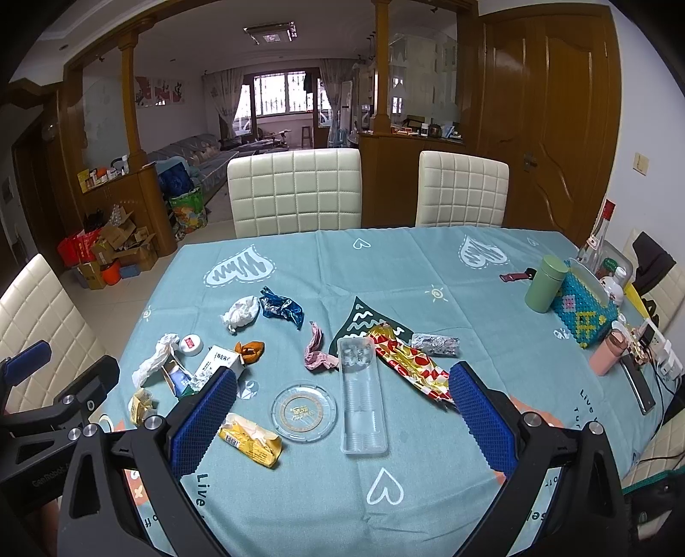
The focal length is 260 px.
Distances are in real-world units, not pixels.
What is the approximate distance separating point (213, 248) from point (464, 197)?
0.83 m

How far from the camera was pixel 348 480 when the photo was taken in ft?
0.80

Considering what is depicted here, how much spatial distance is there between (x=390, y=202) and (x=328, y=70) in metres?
4.50

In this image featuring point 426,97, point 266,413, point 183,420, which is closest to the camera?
point 183,420

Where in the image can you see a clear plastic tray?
(362, 396)

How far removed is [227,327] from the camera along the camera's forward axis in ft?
1.39

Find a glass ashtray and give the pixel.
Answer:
(305, 412)

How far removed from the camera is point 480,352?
1.258 feet

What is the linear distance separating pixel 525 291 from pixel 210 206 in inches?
132.85

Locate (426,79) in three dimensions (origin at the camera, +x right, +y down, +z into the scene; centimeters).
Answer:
(74.6, -188.2, 168.2)

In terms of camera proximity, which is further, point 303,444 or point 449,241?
point 449,241

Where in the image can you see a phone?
(638, 386)

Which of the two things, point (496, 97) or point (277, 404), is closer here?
point (277, 404)

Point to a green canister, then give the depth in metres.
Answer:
(546,283), 0.412 metres

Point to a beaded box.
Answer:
(585,309)

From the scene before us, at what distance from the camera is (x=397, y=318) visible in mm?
446

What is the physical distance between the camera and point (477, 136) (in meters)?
1.67

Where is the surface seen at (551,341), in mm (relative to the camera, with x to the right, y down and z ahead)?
(407, 98, 387)

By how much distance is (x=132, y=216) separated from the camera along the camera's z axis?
1712 millimetres

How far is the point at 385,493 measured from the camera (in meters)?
0.23

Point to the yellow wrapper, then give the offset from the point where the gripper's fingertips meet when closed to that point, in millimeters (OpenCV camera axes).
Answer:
(251, 439), offset (-110, 140, 135)

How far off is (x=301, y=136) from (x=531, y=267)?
6042 millimetres

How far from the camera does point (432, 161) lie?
74.1cm
